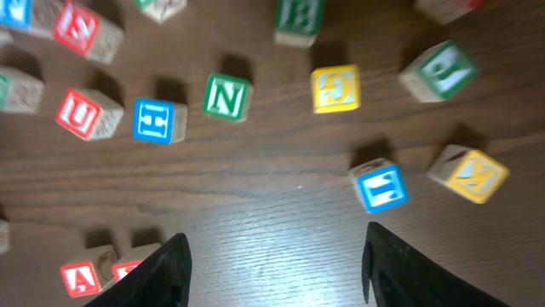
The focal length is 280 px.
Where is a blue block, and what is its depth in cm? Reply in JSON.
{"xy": [381, 184], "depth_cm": 19.9}
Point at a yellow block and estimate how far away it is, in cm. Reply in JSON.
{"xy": [479, 175], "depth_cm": 19.3}
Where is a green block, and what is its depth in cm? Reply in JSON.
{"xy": [230, 90], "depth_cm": 19.8}
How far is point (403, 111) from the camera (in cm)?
22.0
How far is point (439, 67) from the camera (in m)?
0.185
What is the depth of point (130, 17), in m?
0.225
